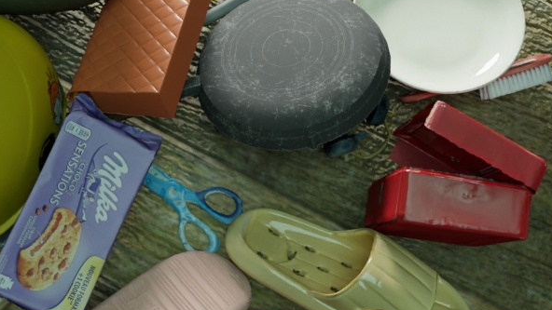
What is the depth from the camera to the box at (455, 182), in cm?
83.4
